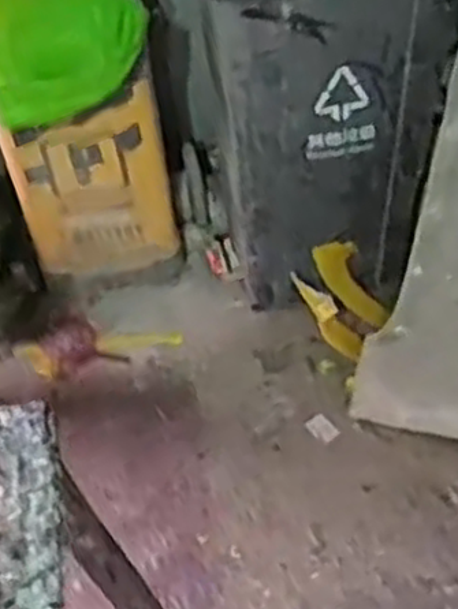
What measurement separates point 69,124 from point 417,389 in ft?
2.691

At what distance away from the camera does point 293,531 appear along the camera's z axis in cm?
169.2

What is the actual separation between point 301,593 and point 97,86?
37.54 inches

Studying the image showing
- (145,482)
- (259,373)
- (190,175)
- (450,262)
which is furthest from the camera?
(190,175)

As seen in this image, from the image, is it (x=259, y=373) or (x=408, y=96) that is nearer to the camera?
(x=408, y=96)

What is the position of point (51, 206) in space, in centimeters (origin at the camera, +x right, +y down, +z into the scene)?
(-36.1, -19.7, 192.8)

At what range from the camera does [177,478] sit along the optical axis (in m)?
1.749

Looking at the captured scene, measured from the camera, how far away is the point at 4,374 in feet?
6.559

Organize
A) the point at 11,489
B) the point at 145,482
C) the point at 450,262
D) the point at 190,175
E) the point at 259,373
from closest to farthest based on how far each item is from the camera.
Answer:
the point at 11,489, the point at 450,262, the point at 145,482, the point at 259,373, the point at 190,175

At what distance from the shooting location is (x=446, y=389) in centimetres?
170.4

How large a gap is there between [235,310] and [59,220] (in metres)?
0.427

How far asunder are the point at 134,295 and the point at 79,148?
0.427 m

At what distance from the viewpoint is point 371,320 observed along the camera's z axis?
1.993m

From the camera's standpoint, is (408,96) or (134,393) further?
(134,393)

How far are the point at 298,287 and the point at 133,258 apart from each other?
42.5 centimetres

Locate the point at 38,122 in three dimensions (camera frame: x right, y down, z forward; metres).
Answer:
(-0.329, -0.316, 1.656)

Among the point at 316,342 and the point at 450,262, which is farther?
the point at 316,342

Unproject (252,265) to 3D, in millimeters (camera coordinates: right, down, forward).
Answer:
(51, -83, 1980)

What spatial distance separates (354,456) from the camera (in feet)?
5.816

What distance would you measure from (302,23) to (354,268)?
0.655 meters

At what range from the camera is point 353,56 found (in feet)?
5.019

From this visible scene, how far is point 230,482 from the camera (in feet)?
5.841

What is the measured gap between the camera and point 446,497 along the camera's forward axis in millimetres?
1693
